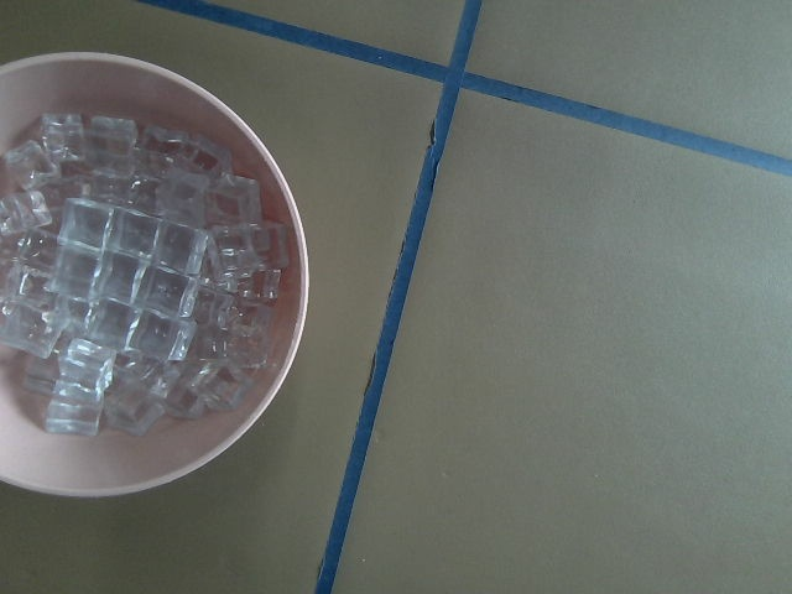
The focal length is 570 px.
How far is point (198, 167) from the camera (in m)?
0.31
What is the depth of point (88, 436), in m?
0.30
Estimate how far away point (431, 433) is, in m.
0.36
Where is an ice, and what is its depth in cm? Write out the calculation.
Position in the image: (29, 166)
Endpoints: (21, 146), (39, 182)
Span in pixels = √((39 − 21)² + (182 − 146)²) = 40 px
Real span ≈ 2.0 cm
Distance from the camera = focal length × real span ÷ span in pixels = 570 × 2.0 ÷ 40 = 28.5 cm
